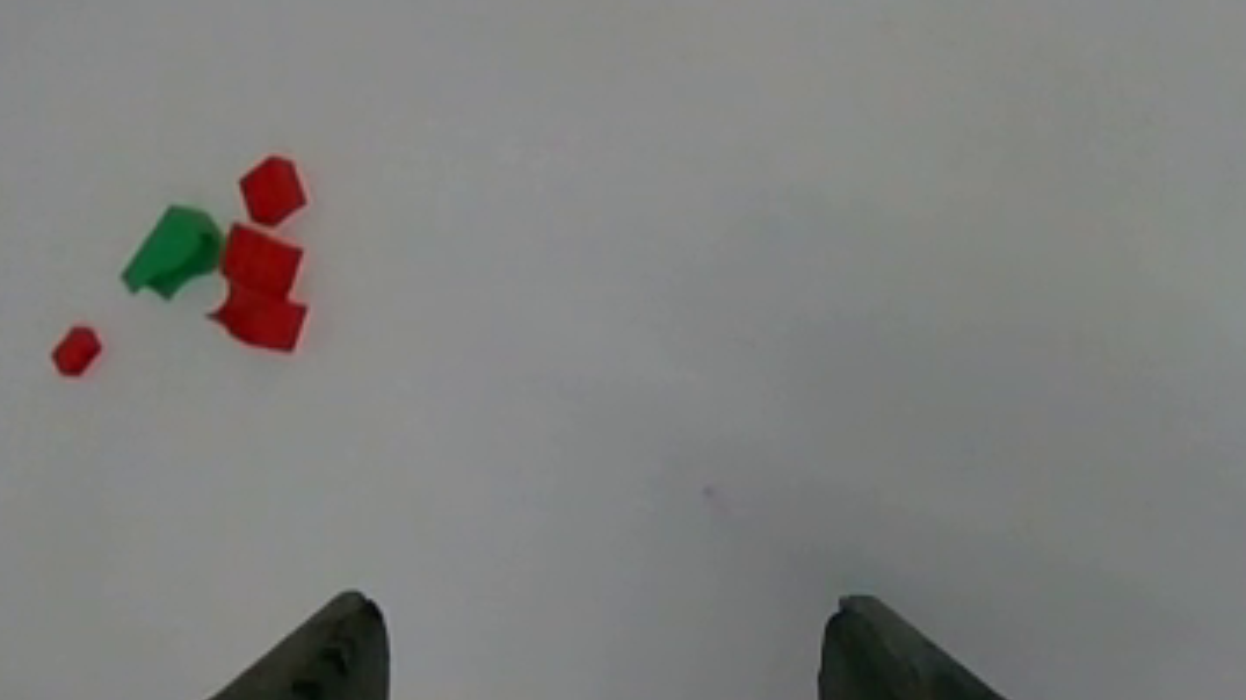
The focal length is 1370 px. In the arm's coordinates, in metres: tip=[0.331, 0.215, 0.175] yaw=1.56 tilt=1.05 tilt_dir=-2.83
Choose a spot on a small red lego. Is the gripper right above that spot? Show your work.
Small red lego: pixel (273, 193)
Where the gripper would land: (1014, 600)
Error right in the image ≈ -0.219 m
Error up in the image ≈ 0.127 m
Image right, in the arm's axes = (cos(yaw), sin(yaw)) = (cos(1.56), sin(1.56)) = (0.011, 1.000)
Image up, in the arm's axes = (-sin(yaw), cos(yaw)) = (-1.000, 0.011)
Move = error right × image right + error up × image up = -0.219 × (0.011, 1.000) + 0.127 × (-1.000, 0.011) = (-0.129, -0.218) m
Target = tip + move = (0.331, 0.215) + (-0.129, -0.218) = (0.202, -0.003) m
Length of the move = √((-0.129)² + (-0.218)²) = 0.253 m
Lined up (within 0.02 m)? 0.253 ≥ 0.02, so no
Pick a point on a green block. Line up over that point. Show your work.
Green block: pixel (179, 249)
Where the gripper would land: (1014, 600)
Error right in the image ≈ -0.249 m
Error up in the image ≈ 0.111 m
Image right, in the arm's axes = (cos(yaw), sin(yaw)) = (cos(1.56), sin(1.56)) = (0.011, 1.000)
Image up, in the arm's axes = (-sin(yaw), cos(yaw)) = (-1.000, 0.011)
Move = error right × image right + error up × image up = -0.249 × (0.011, 1.000) + 0.111 × (-1.000, 0.011) = (-0.114, -0.248) m
Target = tip + move = (0.331, 0.215) + (-0.114, -0.248) = (0.217, -0.033) m
Length of the move = √((-0.114)² + (-0.248)²) = 0.273 m
Lined up already (within 0.02 m)? 0.273 ≥ 0.02, so no
